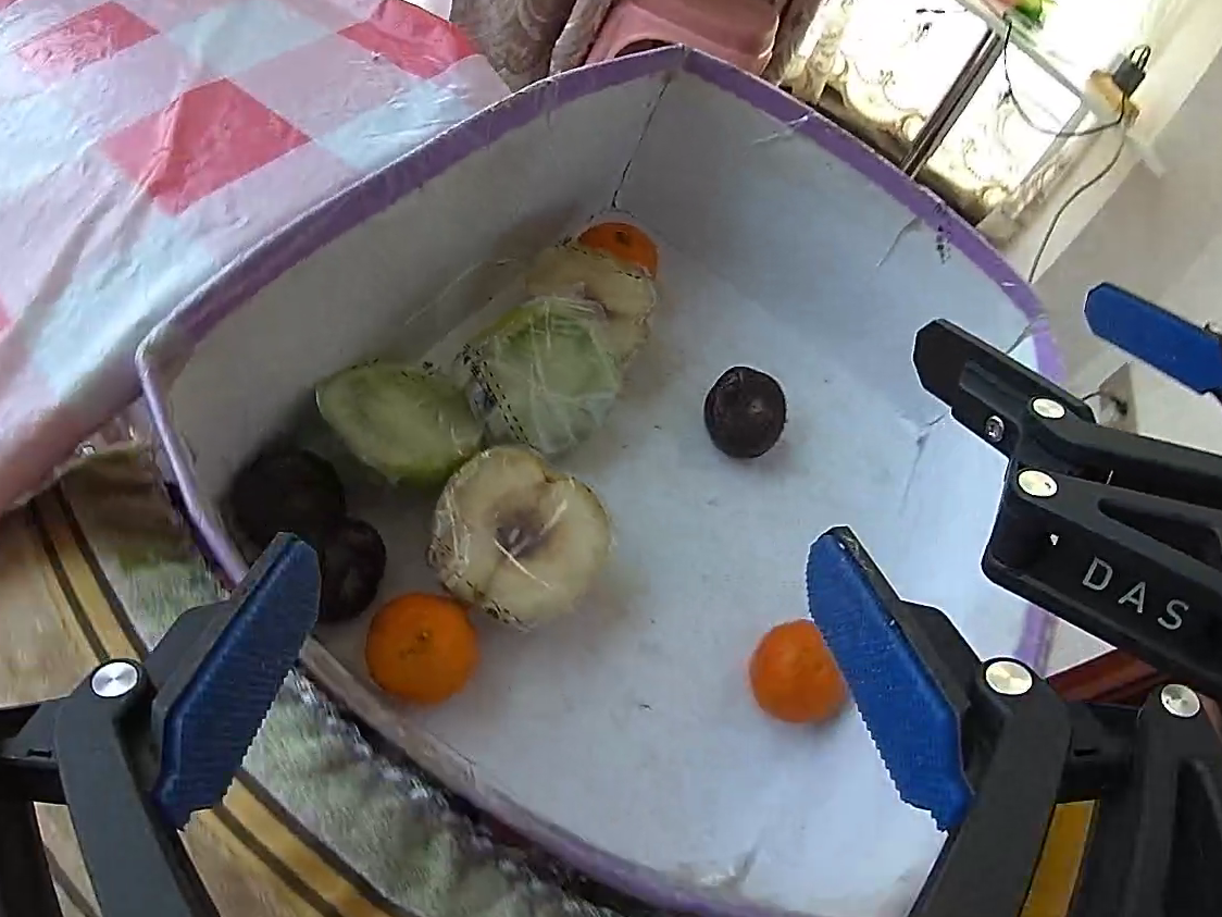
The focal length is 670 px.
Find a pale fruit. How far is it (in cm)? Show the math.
Pixel: (522, 535)
Opposite edges: (442, 492), (591, 583)
Apparent span = √((591 − 442)² + (583 − 492)²) = 175 px
Physical span ≈ 6.2 cm
Distance from the camera = focal length × physical span ÷ apparent span = 670 × 6.2 ÷ 175 = 23.7 cm
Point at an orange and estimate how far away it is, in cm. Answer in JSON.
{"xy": [420, 654], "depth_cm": 19.4}
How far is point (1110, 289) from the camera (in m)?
0.16
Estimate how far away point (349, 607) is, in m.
0.21
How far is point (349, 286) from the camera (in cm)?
21.6
